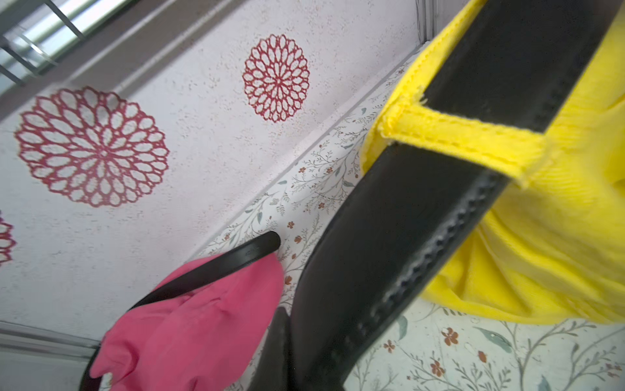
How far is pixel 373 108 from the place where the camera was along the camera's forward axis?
1.783 feet

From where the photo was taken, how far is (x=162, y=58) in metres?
0.386

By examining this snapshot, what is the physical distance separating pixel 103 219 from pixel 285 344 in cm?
53.1

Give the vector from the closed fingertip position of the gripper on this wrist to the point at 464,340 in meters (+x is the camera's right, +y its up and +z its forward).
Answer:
(0.186, -0.103, 0.147)

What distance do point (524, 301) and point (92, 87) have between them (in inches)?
23.03

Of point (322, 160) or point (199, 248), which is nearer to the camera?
point (322, 160)

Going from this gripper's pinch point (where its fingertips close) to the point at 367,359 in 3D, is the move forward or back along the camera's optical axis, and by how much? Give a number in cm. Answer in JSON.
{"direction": "forward", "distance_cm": 17.7}

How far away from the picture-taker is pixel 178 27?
38.0 cm

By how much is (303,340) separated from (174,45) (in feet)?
1.589

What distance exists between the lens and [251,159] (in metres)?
0.548

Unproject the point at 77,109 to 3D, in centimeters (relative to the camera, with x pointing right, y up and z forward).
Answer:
(-35.9, 12.9, 35.6)

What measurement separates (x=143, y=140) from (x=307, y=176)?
33.7 cm

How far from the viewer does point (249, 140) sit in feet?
1.725

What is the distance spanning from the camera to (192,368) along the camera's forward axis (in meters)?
0.288

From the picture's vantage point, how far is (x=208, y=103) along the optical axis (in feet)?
1.478

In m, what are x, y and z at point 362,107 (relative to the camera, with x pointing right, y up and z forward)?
(0.169, 0.211, 0.567)

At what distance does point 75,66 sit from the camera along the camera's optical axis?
334mm

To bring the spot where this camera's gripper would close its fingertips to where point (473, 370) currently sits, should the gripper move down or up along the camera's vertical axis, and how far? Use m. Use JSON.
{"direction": "down", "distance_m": 0.122}

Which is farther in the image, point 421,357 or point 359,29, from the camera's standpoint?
point 359,29

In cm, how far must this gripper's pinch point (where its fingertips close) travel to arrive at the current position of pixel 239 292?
28.3

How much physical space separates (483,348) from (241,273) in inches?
12.57

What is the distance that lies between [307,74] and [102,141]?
1.435ft

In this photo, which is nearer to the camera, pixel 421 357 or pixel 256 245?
pixel 421 357

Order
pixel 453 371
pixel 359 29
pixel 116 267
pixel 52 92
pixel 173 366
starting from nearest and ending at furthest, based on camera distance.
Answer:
1. pixel 453 371
2. pixel 173 366
3. pixel 52 92
4. pixel 116 267
5. pixel 359 29

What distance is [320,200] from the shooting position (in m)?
0.453

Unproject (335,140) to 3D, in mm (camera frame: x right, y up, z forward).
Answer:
(93, 123, 542)

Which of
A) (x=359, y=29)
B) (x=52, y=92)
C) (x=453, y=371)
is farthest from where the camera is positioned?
(x=359, y=29)
